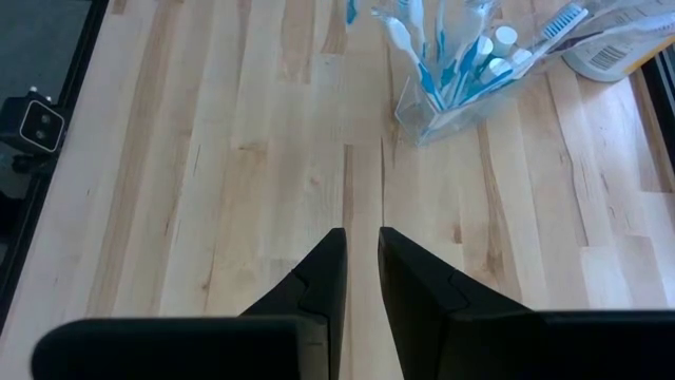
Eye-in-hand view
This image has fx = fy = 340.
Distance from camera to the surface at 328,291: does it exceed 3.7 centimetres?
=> yes
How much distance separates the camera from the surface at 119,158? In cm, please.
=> ~37.9 centimetres
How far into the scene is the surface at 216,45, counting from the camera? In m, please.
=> ~0.436 metres
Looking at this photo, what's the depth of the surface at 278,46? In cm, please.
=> ~44.2 centimetres
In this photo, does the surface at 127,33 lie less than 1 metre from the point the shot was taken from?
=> yes
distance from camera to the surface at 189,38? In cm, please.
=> ~43.7 centimetres
